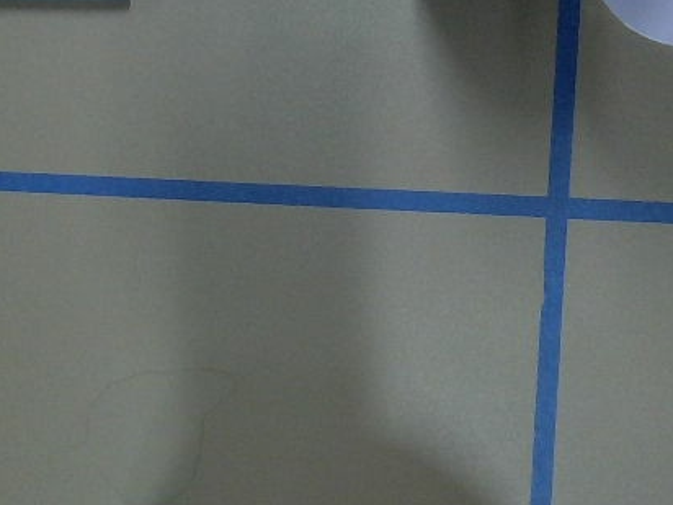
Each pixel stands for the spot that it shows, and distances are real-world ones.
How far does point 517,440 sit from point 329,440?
9.1 cm

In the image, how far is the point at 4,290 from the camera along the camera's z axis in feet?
1.292

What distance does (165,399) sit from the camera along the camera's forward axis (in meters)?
0.388

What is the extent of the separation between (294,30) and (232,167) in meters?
0.074

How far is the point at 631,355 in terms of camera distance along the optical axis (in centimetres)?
36.0

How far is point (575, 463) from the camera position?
14.44 inches

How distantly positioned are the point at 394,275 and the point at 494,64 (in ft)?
0.368

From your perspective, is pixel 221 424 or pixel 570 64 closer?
pixel 570 64

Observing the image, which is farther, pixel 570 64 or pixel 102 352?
pixel 102 352

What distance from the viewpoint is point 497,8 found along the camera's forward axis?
0.356m

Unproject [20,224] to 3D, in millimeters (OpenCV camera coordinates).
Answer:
(-163, -14, 390)

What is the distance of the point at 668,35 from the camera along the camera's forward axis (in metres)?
0.284

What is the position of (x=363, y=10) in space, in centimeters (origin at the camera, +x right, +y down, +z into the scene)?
(1.3, -11.8, 36.3)

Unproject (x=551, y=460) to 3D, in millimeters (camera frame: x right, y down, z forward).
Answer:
(103, 100, 368)

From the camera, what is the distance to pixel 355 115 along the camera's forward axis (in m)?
0.367

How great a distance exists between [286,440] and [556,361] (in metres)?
0.138

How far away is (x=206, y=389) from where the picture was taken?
38.5cm

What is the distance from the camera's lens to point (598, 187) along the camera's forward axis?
1.170ft

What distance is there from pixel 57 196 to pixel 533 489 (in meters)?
0.278

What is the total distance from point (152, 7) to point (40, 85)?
0.071 meters
